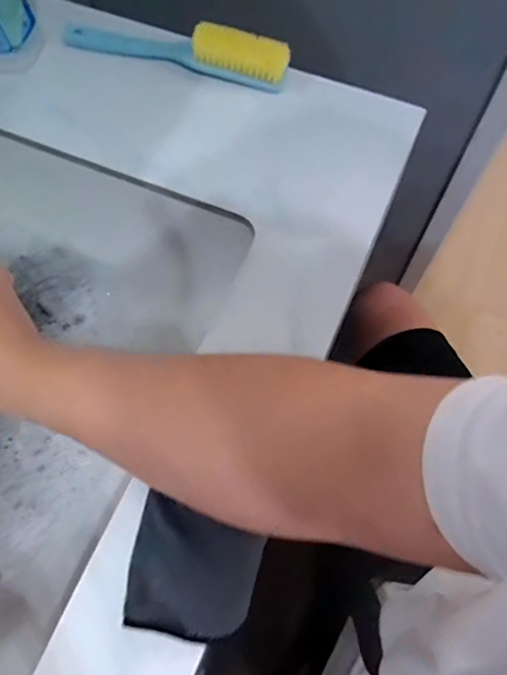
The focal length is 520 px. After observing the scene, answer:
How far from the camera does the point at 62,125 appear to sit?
0.480 m

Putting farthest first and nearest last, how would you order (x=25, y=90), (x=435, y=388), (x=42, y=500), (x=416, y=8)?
(x=416, y=8)
(x=25, y=90)
(x=42, y=500)
(x=435, y=388)

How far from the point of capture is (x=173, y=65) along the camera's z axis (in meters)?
0.496

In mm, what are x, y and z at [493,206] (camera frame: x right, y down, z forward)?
(692, -379, 1490)

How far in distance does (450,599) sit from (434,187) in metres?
0.608

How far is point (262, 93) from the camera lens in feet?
1.587

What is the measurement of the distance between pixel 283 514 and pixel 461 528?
0.326ft

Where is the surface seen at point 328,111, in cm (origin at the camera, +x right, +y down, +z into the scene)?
(6.9, -20.9, 47.6)

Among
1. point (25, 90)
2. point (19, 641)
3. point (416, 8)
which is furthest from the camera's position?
point (416, 8)

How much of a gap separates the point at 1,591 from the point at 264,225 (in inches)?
14.50

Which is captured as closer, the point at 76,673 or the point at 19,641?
the point at 76,673

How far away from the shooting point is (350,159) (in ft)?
1.495

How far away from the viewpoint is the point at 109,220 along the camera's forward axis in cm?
56.7

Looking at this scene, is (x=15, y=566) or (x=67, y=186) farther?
(x=67, y=186)

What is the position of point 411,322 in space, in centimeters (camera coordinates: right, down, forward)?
(20.3, -2.0, 66.4)

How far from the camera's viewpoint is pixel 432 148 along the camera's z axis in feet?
2.316

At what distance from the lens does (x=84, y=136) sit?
1.553 ft

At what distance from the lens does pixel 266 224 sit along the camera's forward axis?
1.442 feet

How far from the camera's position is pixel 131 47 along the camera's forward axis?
50.9 centimetres

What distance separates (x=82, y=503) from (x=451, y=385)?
0.322 m

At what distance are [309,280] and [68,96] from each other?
295 millimetres

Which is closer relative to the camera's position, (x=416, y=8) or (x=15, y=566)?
(x=15, y=566)

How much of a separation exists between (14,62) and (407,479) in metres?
0.523
